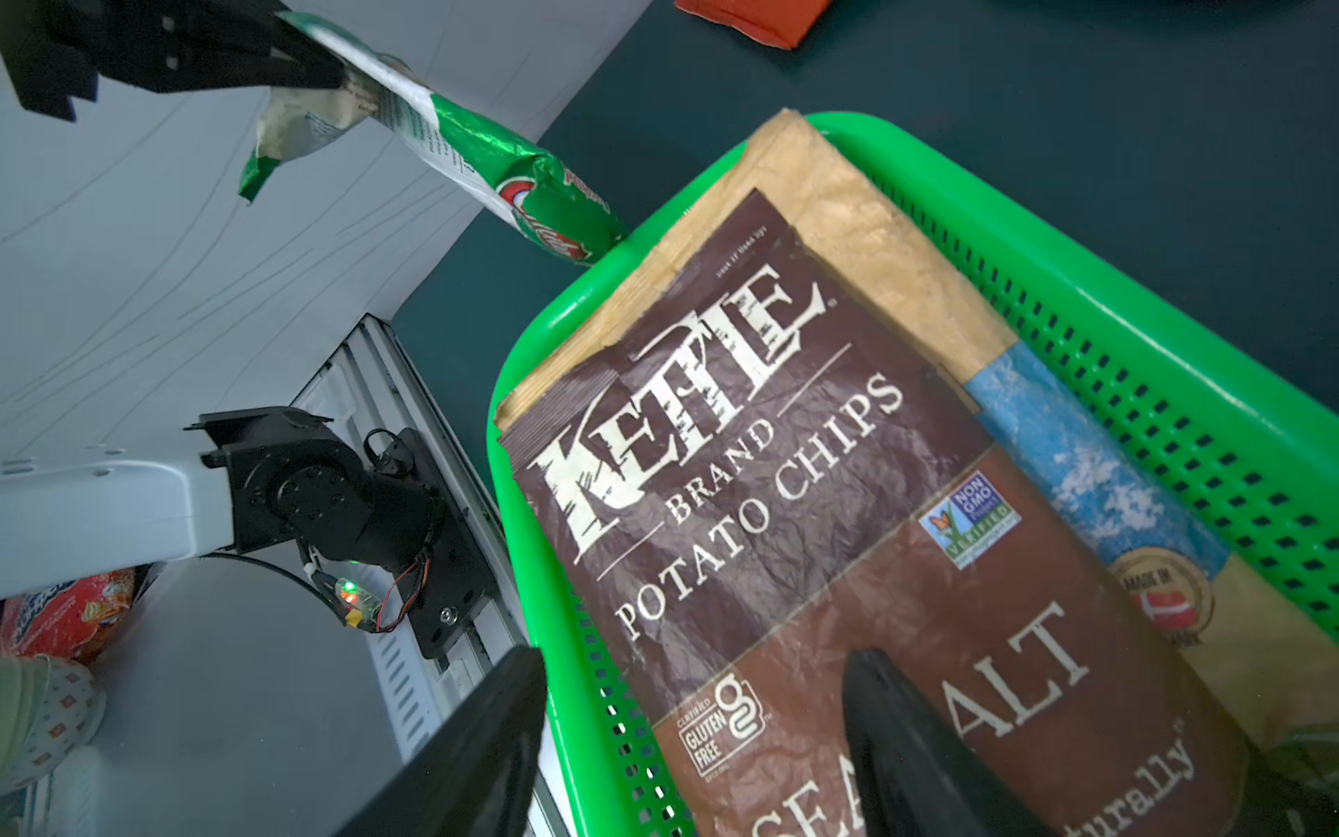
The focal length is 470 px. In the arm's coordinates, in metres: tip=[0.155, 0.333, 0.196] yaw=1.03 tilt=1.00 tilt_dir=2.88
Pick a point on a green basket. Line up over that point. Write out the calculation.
Green basket: at (1234, 440)
Going straight down, the gripper lands at: (783, 674)
Gap right in the picture ≈ 0.147 m
Gap up in the picture ≈ 0.062 m
Picture right, in the arm's axes = (cos(yaw), sin(yaw)) = (cos(1.03), sin(1.03)) = (0.515, 0.857)
Picture up, in the arm's axes = (-sin(yaw), cos(yaw)) = (-0.857, 0.515)
Move = gap right × picture right + gap up × picture up = 0.147 × (0.515, 0.857) + 0.062 × (-0.857, 0.515) = (0.023, 0.158) m
Goal = tip + move = (0.155, 0.333) + (0.023, 0.158) = (0.178, 0.491) m
Length of the move = √(0.023² + 0.158²) = 0.160 m
Already lined up (within 0.02 m)? 0.160 ≥ 0.02, so no
